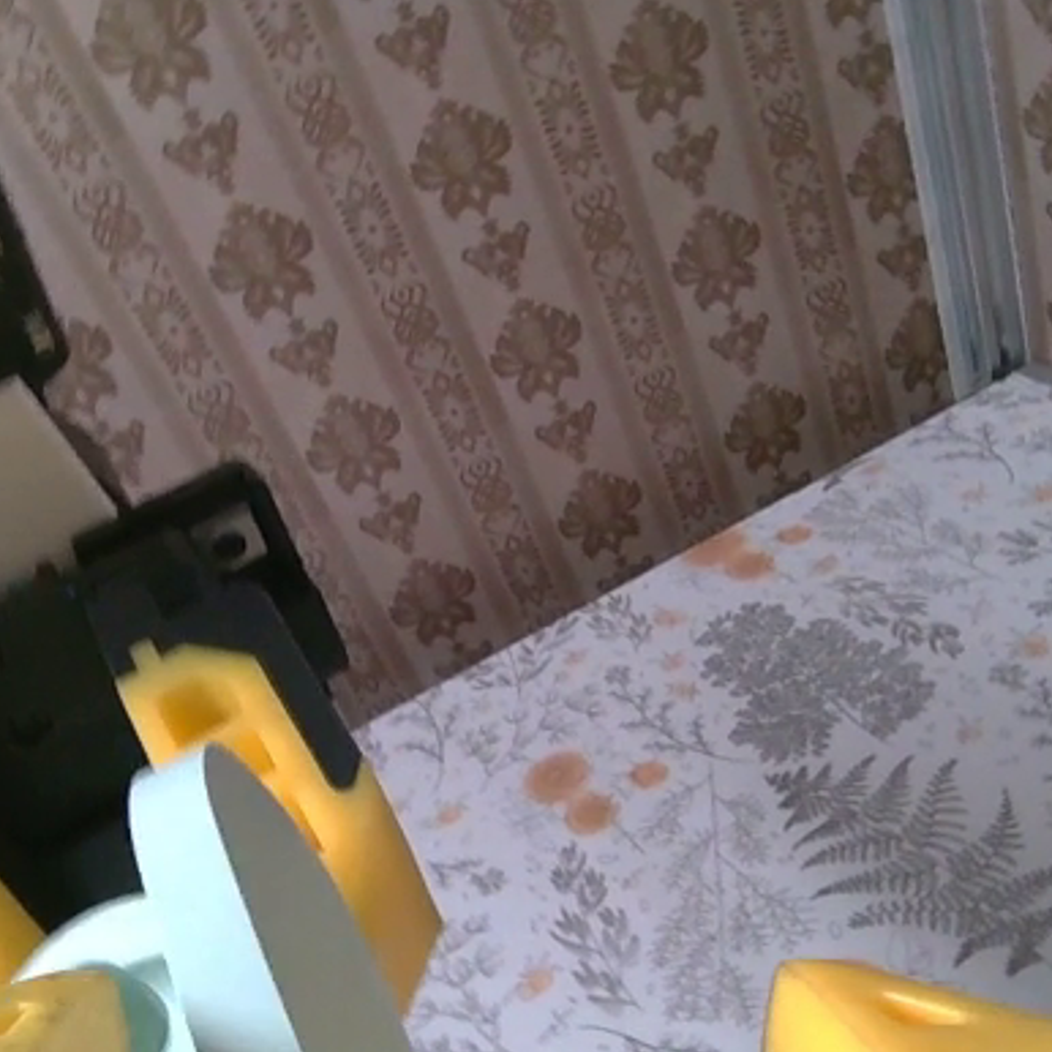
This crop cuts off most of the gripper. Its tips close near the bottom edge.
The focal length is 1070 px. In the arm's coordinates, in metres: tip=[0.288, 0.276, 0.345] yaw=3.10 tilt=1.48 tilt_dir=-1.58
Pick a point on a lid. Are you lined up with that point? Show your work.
Lid: pixel (292, 1020)
Spot straight below the gripper: below the image
Offset right in the image: about -0.010 m
Offset up in the image: about -0.004 m
Image right, in the arm's axes = (cos(yaw), sin(yaw)) = (cos(3.10), sin(3.10)) = (-0.999, 0.042)
Image up, in the arm's axes = (-sin(yaw), cos(yaw)) = (-0.042, -0.999)
Move = offset right * image right + offset up * image up = -0.010 * (-0.999, 0.042) + (-0.004) * (-0.042, -0.999) = (0.010, 0.004) m
Target = tip + move = (0.288, 0.276) + (0.010, 0.004) = (0.298, 0.280) m
Distance to move = sqrt(0.010^2 + 0.004^2) = 0.011 m
Lined up (within 0.02 m)? 0.011 < 0.02, so yes
